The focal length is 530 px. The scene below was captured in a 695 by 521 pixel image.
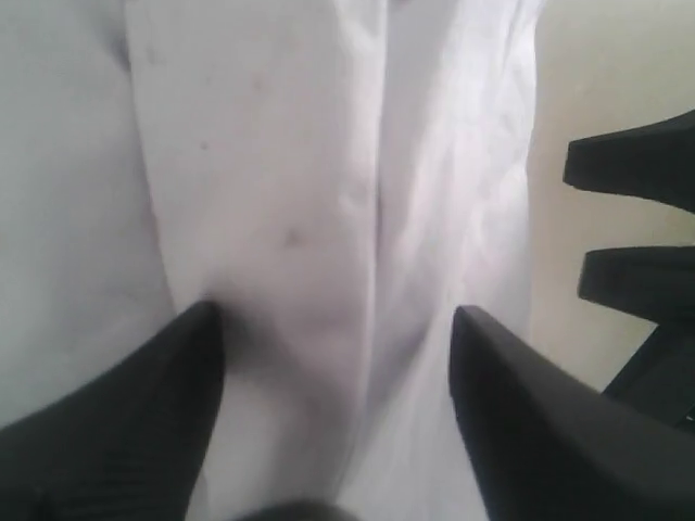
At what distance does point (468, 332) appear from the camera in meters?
0.109

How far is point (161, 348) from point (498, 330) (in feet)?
0.212

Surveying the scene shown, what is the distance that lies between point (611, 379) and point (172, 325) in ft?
1.214

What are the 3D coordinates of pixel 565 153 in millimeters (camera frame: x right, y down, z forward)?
(118, -45, 290)

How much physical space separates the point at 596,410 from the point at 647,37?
310 millimetres

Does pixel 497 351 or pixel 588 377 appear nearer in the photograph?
pixel 497 351

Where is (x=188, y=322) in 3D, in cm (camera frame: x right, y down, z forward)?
(-3.1, 1.7, 10.7)

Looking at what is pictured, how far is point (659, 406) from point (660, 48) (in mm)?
314

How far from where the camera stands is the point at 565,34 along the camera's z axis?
26.6 centimetres

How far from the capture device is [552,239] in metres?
0.299

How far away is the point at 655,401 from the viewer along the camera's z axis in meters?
0.468

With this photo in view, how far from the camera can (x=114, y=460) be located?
0.229 ft

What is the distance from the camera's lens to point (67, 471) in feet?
0.189

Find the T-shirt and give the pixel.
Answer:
[327,207]

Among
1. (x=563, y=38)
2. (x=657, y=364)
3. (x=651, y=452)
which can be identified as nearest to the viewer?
(x=651, y=452)

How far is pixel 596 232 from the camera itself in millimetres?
330

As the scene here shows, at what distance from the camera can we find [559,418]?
75 mm

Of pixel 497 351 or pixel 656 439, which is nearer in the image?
pixel 656 439
